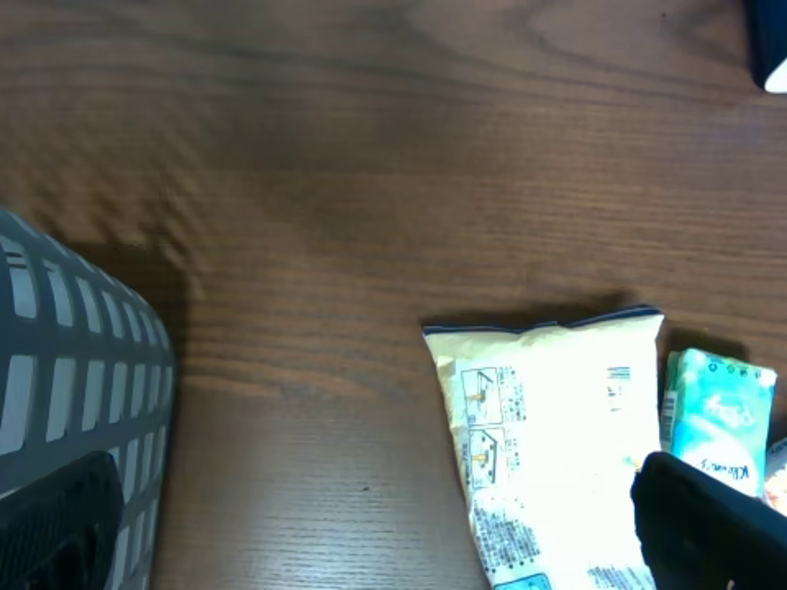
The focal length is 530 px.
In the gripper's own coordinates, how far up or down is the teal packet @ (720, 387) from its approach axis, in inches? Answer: down: 4.1
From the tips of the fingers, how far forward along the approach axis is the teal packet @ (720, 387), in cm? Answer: 17.3
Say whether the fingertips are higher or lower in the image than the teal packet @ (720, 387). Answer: lower
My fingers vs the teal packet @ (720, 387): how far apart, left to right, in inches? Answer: right: 7.7
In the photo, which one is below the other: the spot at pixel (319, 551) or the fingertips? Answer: the spot at pixel (319, 551)
